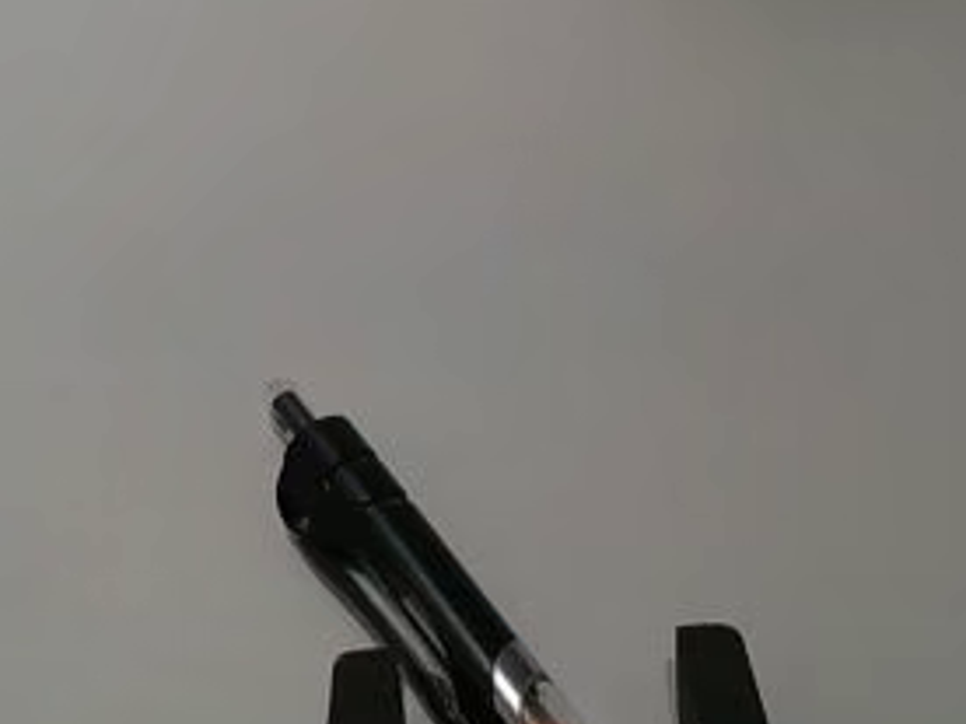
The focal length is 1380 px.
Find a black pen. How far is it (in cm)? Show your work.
Position in the image: (369, 543)
Edges: (433, 714), (524, 643)
Size in the image = √((524 - 433)² + (714 - 643)²) = 115 px
True size ≈ 1.5 cm
Depth = focal length × true size / size in the image = 1380 × 1.5 / 115 = 18.0 cm
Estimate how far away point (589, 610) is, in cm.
18.8
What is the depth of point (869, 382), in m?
0.209
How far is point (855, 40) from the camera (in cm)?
25.2
